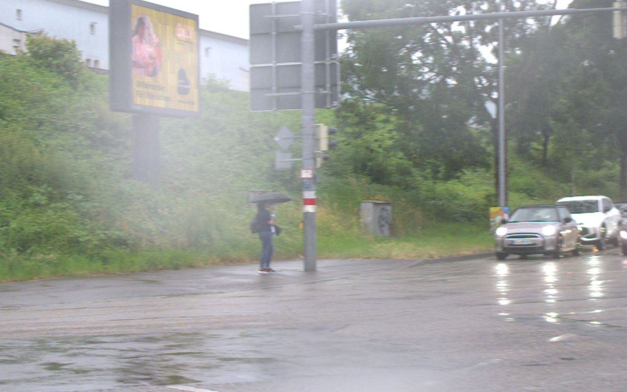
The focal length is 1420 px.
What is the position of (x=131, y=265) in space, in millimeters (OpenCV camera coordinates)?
(-3800, 1442, 29562)

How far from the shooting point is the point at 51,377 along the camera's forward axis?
10.9 meters

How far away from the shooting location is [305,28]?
102 ft

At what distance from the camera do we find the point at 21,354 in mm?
12660

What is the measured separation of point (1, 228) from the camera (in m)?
29.1

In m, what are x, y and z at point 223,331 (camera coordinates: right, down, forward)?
(-0.97, 1.44, 15.20)

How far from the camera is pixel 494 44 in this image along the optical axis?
4776cm

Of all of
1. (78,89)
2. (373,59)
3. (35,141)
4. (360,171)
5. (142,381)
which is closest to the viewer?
(142,381)

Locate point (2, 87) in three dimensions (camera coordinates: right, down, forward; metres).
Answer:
(-8.07, -2.80, 36.63)

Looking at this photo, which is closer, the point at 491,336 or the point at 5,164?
the point at 491,336

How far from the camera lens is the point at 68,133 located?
117 ft

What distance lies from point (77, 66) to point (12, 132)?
33.9 ft

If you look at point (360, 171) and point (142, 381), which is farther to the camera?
point (360, 171)

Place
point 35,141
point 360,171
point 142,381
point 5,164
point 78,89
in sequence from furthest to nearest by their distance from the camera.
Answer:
1. point 360,171
2. point 78,89
3. point 35,141
4. point 5,164
5. point 142,381

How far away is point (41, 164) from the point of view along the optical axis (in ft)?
103

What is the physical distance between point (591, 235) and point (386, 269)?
12151mm

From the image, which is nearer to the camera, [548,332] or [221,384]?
[221,384]

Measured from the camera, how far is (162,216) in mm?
32421

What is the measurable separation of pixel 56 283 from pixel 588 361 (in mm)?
18441

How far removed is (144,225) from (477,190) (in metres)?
29.3

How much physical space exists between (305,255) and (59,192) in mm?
6797

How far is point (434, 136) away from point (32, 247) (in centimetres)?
2255

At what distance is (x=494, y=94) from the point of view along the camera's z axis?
160 ft
